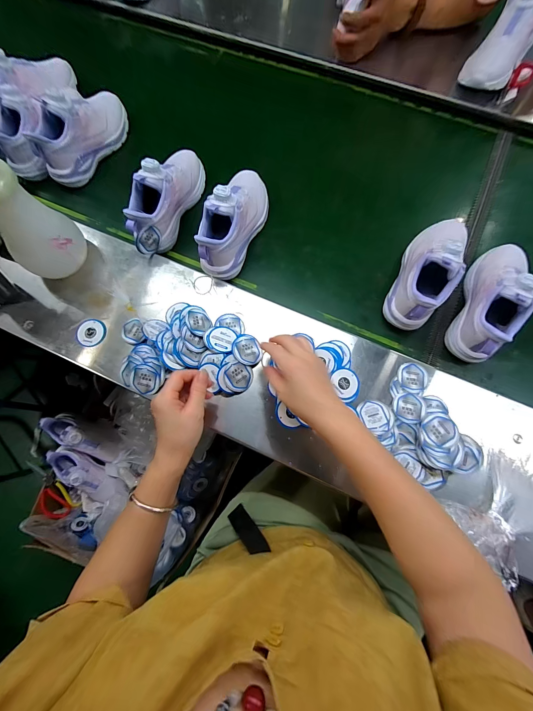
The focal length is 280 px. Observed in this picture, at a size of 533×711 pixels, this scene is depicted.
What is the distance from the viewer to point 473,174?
59.0 cm

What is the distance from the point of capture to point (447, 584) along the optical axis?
0.247 meters

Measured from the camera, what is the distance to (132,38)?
2.424 ft

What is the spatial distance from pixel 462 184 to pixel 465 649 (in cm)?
71.8

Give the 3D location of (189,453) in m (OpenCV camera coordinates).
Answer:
(-0.094, 0.120, 0.341)

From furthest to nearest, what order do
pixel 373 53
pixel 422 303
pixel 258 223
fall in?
pixel 373 53 → pixel 258 223 → pixel 422 303

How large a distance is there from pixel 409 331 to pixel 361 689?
1.481 ft

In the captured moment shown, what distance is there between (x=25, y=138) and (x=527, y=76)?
0.968 metres

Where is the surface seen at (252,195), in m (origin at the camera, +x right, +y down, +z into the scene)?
(-0.026, -0.285, 0.517)

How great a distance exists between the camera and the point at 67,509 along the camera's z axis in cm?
79.5

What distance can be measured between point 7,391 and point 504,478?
154.7 centimetres

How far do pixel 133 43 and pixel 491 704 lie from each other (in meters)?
1.258

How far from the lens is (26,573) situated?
1.196 m

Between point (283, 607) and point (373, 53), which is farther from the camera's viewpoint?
point (373, 53)

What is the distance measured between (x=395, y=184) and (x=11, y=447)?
153.2 centimetres

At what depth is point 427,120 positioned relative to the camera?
0.638 meters

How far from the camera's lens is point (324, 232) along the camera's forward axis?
54.5 cm

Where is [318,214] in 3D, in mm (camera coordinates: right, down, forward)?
(99, -270, 556)

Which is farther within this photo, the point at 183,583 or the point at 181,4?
the point at 181,4

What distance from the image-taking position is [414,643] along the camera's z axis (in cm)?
22.4

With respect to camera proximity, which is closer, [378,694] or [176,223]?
[378,694]

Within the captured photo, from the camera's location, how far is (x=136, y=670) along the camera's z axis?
0.617ft

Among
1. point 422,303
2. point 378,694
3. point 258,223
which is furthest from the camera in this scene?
point 258,223
